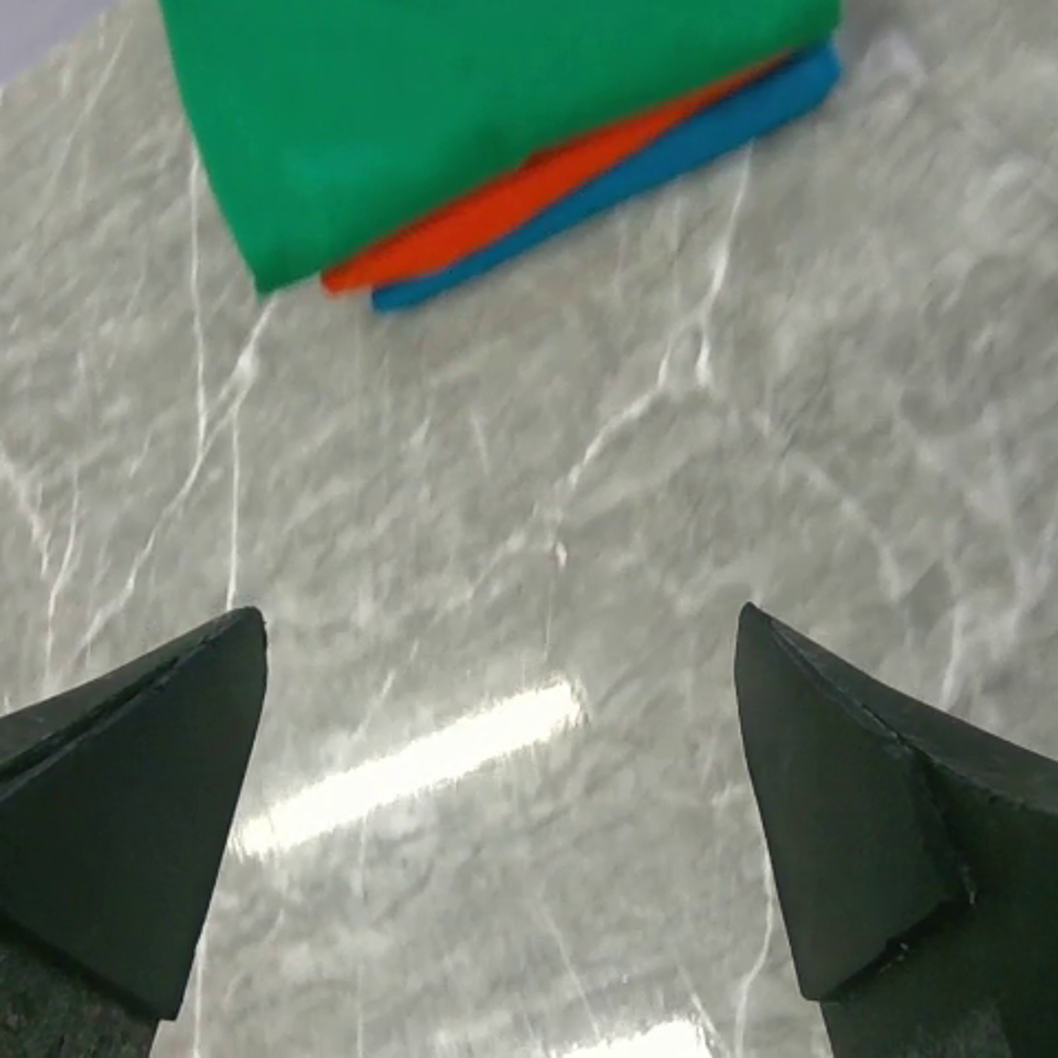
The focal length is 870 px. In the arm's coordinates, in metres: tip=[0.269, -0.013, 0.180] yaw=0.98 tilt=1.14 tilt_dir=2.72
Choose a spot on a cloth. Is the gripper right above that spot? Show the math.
Cloth: pixel (505, 203)
Spot straight below the gripper: (694, 683)
Gap right in the picture ~ -0.057 m
Gap up in the picture ~ 0.184 m
Picture right, in the arm's axes = (cos(yaw), sin(yaw)) = (cos(0.98), sin(0.98)) = (0.557, 0.830)
Picture up, in the arm's axes = (-sin(yaw), cos(yaw)) = (-0.830, 0.557)
Move = gap right * picture right + gap up * picture up = -0.057 * (0.557, 0.830) + 0.184 * (-0.830, 0.557) = (-0.184, 0.055) m
New position = tip + move = (0.269, -0.013) + (-0.184, 0.055) = (0.085, 0.042) m
Length of the move = sqrt((-0.184)**2 + 0.055**2) = 0.192 m
Lined up (within 0.02 m)? 0.192 >= 0.02, so no
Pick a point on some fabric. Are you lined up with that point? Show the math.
Fabric: pixel (765, 104)
Spot straight below the gripper: (694, 683)
Gap right in the picture ~ 0.041 m
Gap up in the picture ~ 0.217 m
Picture right, in the arm's axes = (cos(yaw), sin(yaw)) = (cos(0.98), sin(0.98)) = (0.557, 0.830)
Picture up, in the arm's axes = (-sin(yaw), cos(yaw)) = (-0.830, 0.557)
Move = gap right * picture right + gap up * picture up = 0.041 * (0.557, 0.830) + 0.217 * (-0.830, 0.557) = (-0.157, 0.155) m
New position = tip + move = (0.269, -0.013) + (-0.157, 0.155) = (0.112, 0.142) m
Length of the move = sqrt((-0.157)**2 + 0.155**2) = 0.221 m
Lined up (within 0.02 m)? 0.221 >= 0.02, so no
